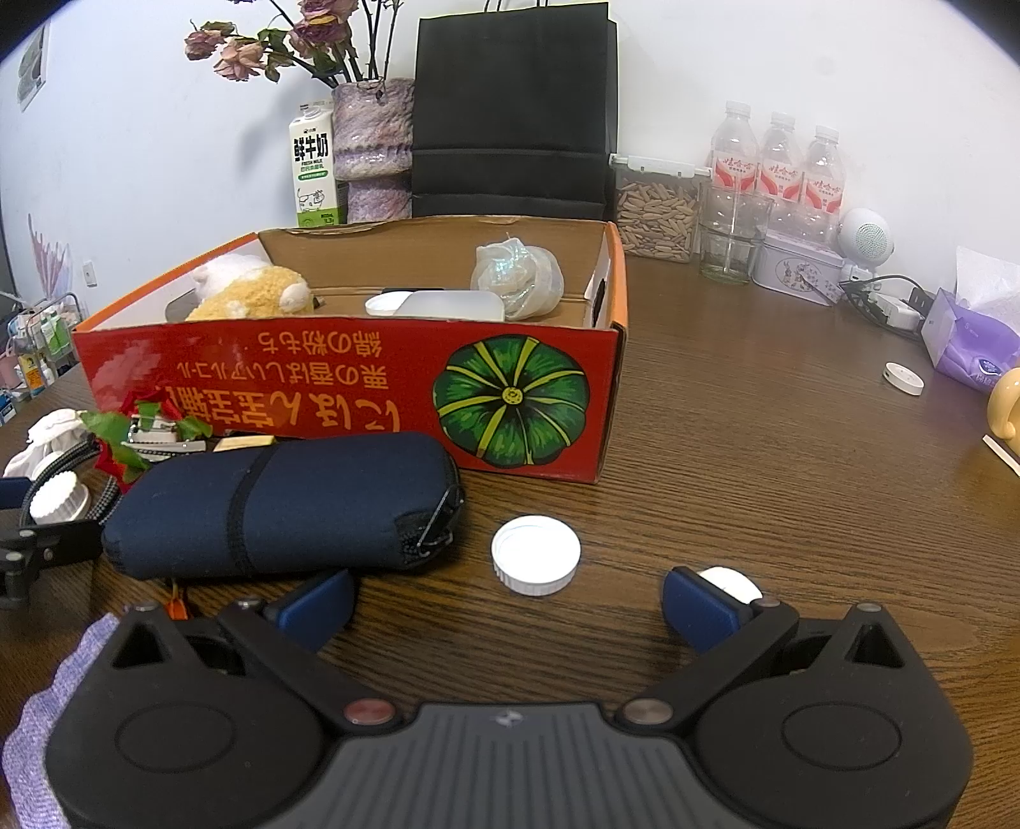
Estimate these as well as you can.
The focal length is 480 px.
Of the white cap at (536, 553) and the milk carton, the shallower in depth is the white cap.
Side to side, the width of the white cap at (536, 553) is about 1.2 in.
